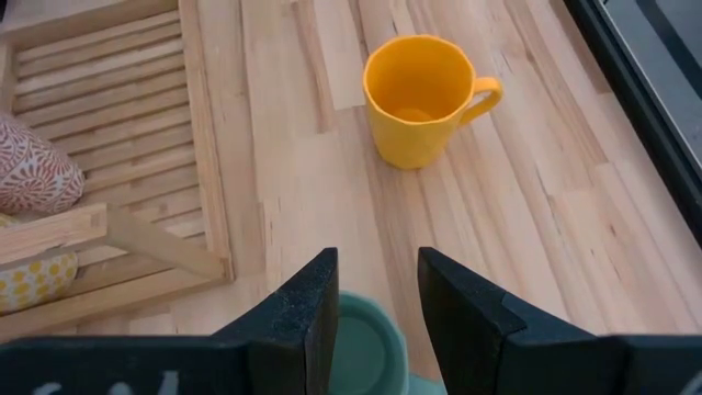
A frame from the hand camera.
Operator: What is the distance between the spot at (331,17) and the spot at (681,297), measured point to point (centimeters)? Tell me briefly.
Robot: ~45.9 cm
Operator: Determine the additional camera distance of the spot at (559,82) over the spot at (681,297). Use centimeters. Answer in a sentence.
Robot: I'd say 8.6 cm.
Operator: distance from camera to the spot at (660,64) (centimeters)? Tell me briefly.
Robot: 36.8 cm or so.
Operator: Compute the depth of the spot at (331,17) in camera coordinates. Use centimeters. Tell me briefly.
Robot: Close to 44.5 cm.
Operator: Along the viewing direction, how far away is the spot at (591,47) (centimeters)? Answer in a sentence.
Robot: It's roughly 39.4 cm from the lens.
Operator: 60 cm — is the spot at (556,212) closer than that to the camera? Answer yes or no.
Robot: Yes.
